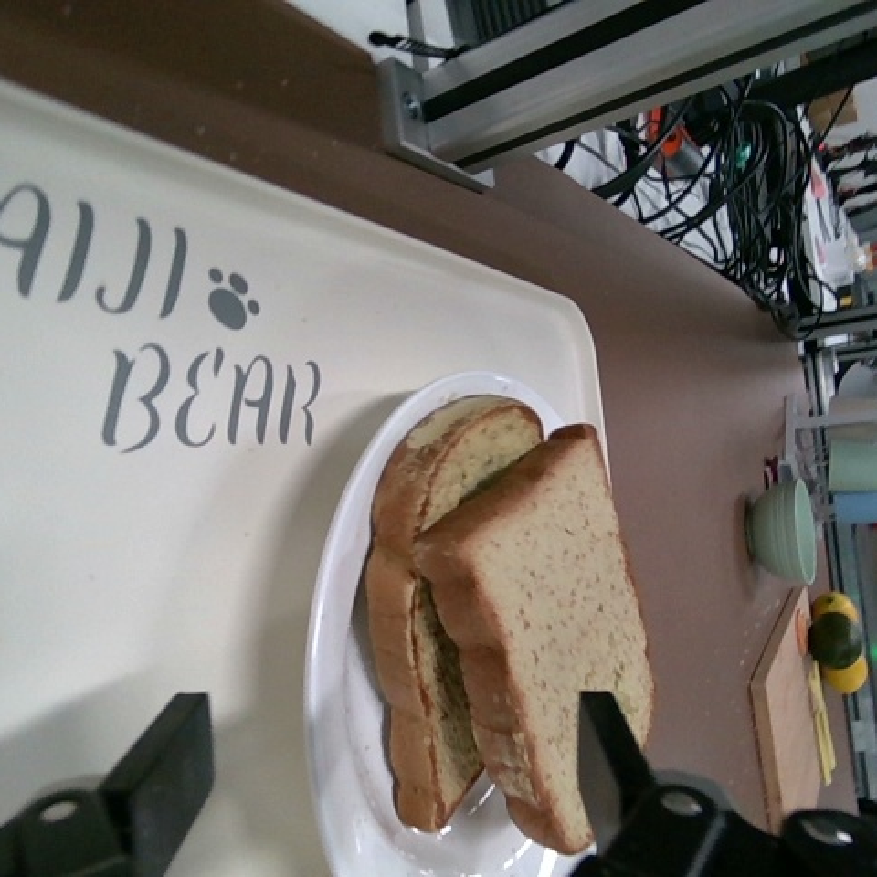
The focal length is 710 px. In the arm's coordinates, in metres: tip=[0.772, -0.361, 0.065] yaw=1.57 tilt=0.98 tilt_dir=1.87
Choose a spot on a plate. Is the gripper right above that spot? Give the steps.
Plate: pixel (364, 835)
Where the gripper would land: (216, 688)
Gap right in the image ~ 0.044 m
Gap up in the image ~ -0.050 m
Image right, in the arm's axes = (cos(yaw), sin(yaw)) = (cos(1.57), sin(1.57)) = (0.001, 1.000)
Image up, in the arm's axes = (-sin(yaw), cos(yaw)) = (-1.000, 0.001)
Move = gap right * image right + gap up * image up = 0.044 * (0.001, 1.000) + (-0.050) * (-1.000, 0.001) = (0.050, 0.044) m
Goal = tip + move = (0.772, -0.361) + (0.050, 0.044) = (0.822, -0.317) m
Length of the move = sqrt(0.050**2 + 0.044**2) = 0.067 m
Lined up (within 0.02 m)? 0.067 >= 0.02, so no
